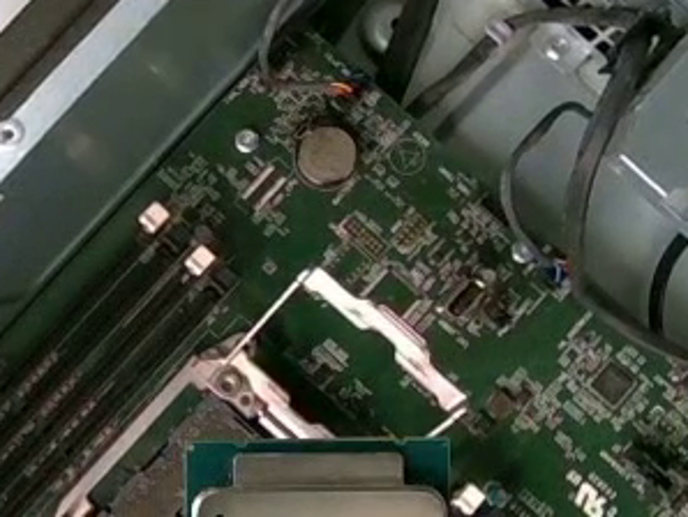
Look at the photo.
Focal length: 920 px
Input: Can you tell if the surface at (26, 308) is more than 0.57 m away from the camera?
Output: no
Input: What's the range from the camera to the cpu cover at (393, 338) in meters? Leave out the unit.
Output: 0.313
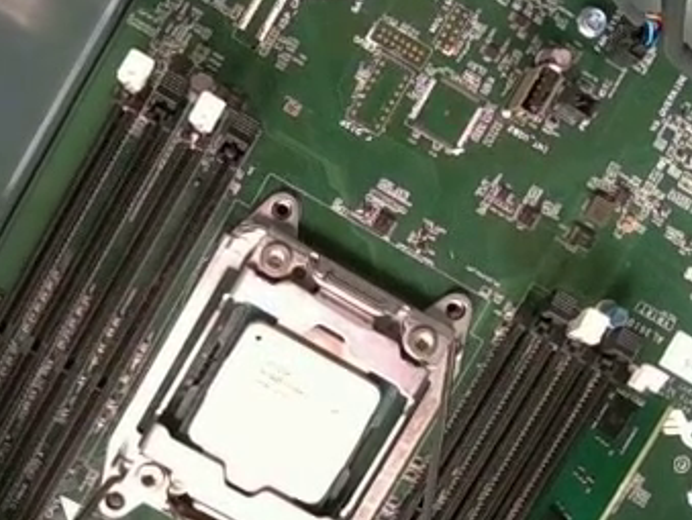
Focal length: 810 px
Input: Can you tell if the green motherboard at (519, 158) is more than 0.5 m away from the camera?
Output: no
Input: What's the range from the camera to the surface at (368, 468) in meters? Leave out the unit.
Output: 0.227
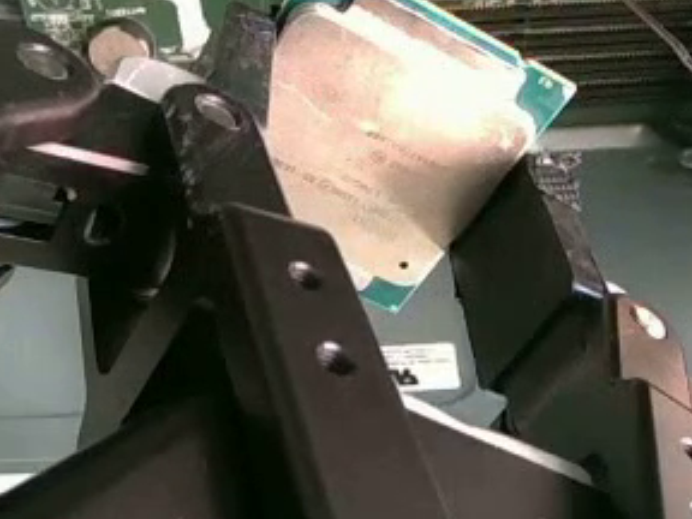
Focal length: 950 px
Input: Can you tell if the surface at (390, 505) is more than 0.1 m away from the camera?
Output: no
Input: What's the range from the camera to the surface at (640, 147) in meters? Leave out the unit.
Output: 0.330
